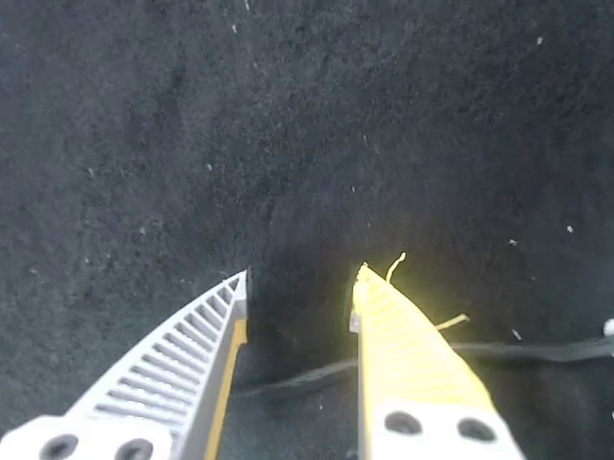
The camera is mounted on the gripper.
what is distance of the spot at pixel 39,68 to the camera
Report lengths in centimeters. 12.5
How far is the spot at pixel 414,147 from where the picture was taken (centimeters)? 12.5
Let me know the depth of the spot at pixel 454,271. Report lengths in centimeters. 12.5
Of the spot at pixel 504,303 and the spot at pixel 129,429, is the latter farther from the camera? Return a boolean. False
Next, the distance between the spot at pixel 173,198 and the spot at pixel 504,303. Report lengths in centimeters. 9.9
